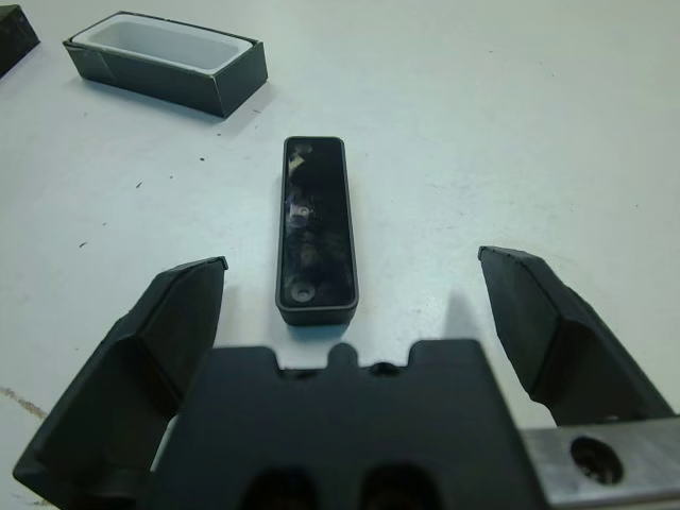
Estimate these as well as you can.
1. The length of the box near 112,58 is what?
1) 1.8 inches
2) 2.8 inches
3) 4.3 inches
3
